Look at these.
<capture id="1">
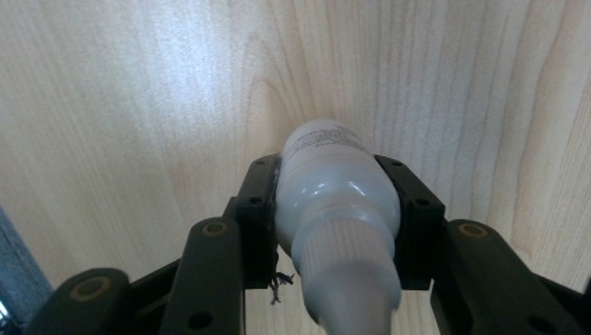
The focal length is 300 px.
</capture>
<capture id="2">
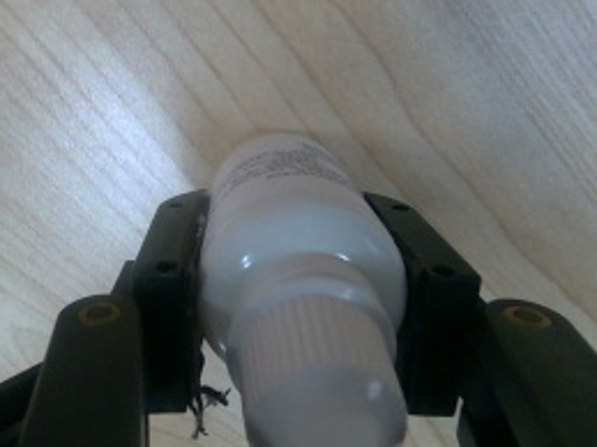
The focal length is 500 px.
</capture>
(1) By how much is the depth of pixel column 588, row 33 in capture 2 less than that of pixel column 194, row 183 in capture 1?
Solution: 23 mm
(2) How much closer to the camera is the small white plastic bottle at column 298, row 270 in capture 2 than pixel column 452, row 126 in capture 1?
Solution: 59 mm
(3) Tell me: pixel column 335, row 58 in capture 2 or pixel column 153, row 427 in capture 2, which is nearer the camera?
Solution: pixel column 335, row 58 in capture 2
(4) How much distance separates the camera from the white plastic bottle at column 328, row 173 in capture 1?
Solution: approx. 73 mm
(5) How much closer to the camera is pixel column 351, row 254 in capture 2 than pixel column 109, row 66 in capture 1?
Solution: 39 mm
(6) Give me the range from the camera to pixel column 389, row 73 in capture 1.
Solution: approx. 118 mm
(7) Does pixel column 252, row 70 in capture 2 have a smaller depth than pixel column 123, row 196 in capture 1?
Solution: yep
